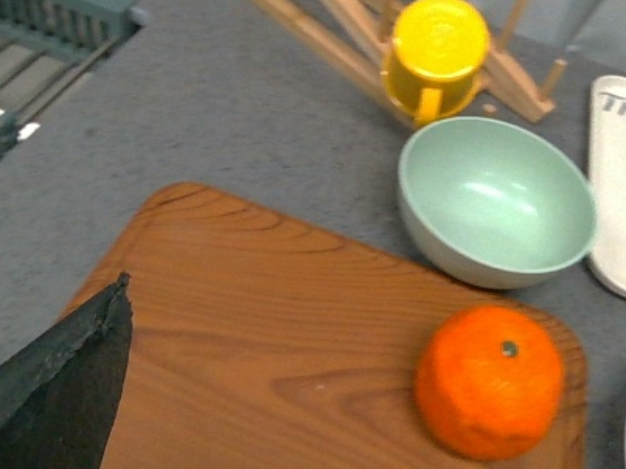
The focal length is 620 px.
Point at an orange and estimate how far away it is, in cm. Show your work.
Position in the image: (491, 373)
Edge pixels: (455, 451), (524, 314)
Size in pixels = sqrt((524 - 455)^2 + (451 - 314)^2) = 153 px
Physical size ≈ 7.7 cm
Distance from the camera = focal length * physical size / size in pixels = 620 * 7.7 / 153 = 31.2 cm
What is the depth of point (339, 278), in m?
0.396
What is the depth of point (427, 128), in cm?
43.7
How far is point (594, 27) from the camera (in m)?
0.632
